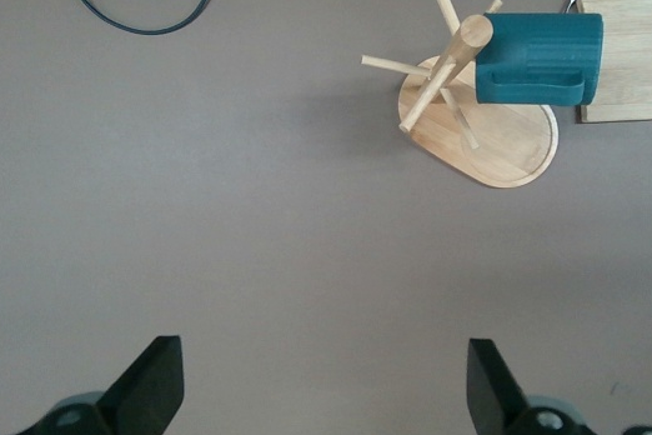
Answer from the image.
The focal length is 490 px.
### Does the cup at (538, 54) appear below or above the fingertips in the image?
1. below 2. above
2

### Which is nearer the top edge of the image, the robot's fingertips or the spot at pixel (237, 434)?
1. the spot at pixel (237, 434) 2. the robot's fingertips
2

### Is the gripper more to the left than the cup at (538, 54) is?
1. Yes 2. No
1

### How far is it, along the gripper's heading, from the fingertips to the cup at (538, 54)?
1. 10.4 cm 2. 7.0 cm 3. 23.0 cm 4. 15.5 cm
3

